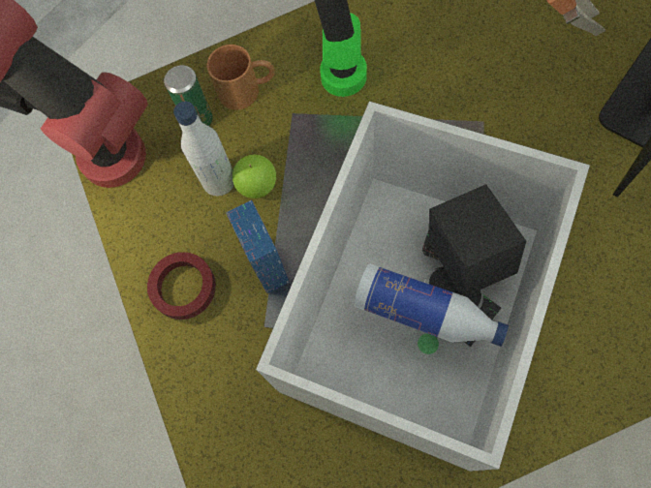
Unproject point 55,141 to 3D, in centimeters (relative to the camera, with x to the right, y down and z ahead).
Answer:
(-44.1, -16.7, 103.3)

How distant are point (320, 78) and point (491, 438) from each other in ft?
2.301

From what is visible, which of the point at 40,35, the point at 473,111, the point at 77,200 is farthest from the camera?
the point at 40,35

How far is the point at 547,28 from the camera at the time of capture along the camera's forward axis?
1.190 meters

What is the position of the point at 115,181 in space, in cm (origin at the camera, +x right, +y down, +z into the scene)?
(-36.8, -11.0, 111.5)

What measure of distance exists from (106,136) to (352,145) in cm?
41.1

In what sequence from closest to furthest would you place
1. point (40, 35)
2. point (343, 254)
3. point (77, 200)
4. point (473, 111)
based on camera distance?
point (343, 254) → point (473, 111) → point (77, 200) → point (40, 35)

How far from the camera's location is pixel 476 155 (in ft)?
2.987

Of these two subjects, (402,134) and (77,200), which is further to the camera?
(77,200)

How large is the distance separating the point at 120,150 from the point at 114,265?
20.0 cm

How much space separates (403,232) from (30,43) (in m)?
0.633

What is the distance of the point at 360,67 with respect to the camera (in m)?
1.147

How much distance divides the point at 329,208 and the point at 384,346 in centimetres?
26.9

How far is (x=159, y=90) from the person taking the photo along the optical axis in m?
1.200

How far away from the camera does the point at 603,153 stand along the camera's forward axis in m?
1.100

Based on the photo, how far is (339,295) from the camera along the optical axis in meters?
1.038

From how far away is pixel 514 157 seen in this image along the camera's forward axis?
2.882 feet

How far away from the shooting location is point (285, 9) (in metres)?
2.125

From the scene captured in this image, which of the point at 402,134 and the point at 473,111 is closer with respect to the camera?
the point at 402,134

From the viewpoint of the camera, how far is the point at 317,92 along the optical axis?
117.6cm

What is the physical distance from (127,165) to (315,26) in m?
0.441

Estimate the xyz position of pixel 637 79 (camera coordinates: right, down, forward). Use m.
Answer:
(0.530, -0.279, 1.131)

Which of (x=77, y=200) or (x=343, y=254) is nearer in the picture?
(x=343, y=254)
